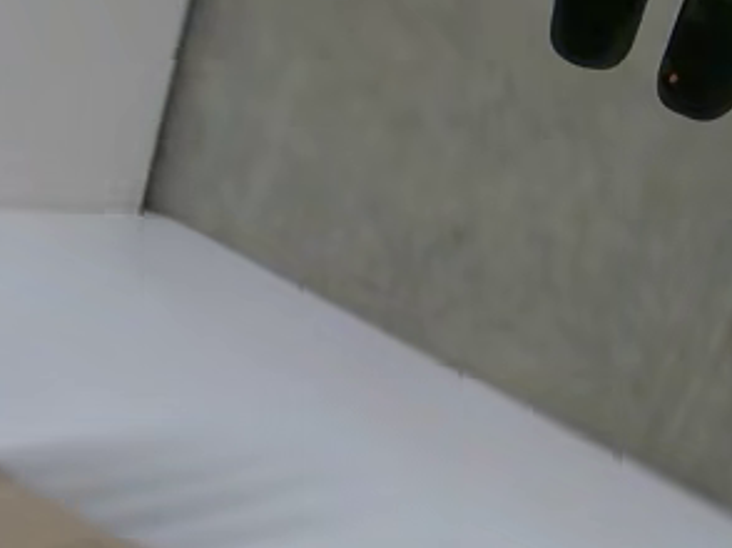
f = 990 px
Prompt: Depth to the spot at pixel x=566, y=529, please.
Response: 554 millimeters.

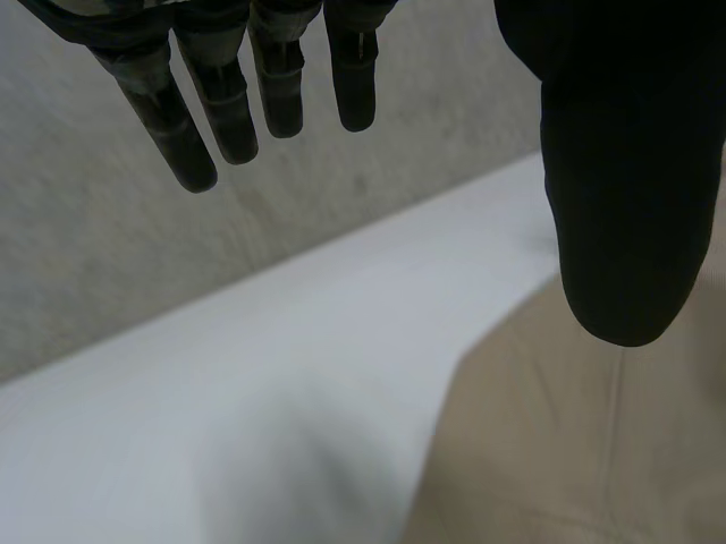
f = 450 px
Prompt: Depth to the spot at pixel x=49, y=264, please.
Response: 568 millimeters.

